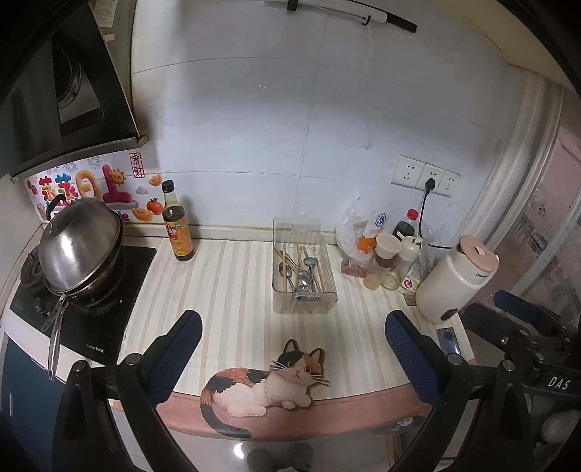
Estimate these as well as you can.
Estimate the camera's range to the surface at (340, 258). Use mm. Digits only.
705

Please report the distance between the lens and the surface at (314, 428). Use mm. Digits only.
345

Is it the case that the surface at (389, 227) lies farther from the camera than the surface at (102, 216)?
Yes.

